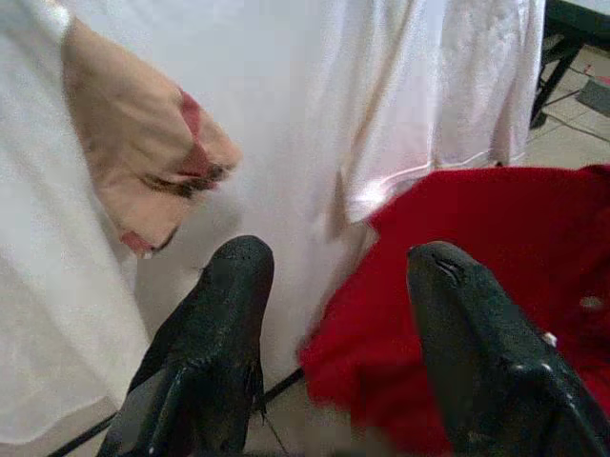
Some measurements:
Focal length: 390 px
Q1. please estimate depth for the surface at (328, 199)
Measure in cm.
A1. 44.8 centimeters

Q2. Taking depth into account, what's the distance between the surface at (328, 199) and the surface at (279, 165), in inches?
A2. 2.8 inches

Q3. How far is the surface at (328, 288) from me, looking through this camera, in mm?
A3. 600 millimeters

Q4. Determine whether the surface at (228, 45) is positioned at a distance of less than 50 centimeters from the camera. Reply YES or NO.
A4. YES

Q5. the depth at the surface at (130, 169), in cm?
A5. 22.6 centimeters

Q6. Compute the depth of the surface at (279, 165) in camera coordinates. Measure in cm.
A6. 41.1 centimeters

